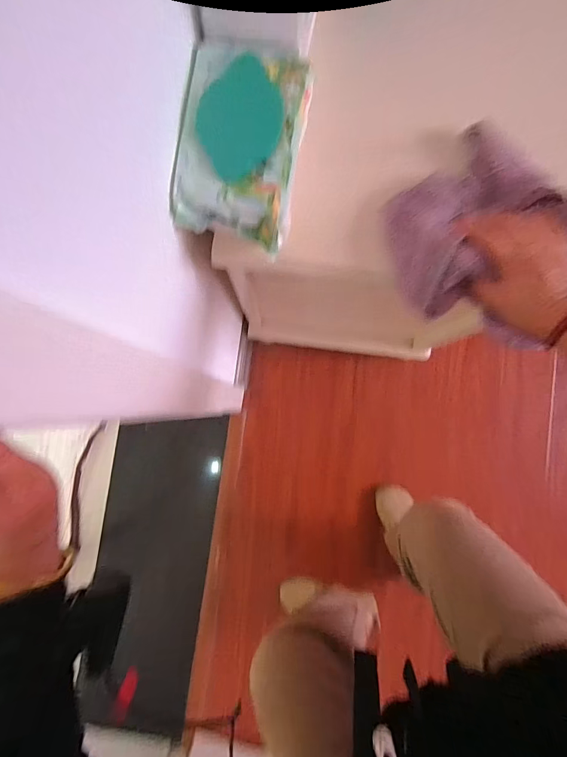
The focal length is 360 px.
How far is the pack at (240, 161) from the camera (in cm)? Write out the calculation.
Edge pixels: (241, 44), (207, 231)
Real span: about 17.8 cm
Span in the image = sqrt((241 - 207)^2 + (231 - 44)^2) = 190 px
Depth = focal length * real span / span in the image = 360 * 17.8 / 190 = 33.7 cm
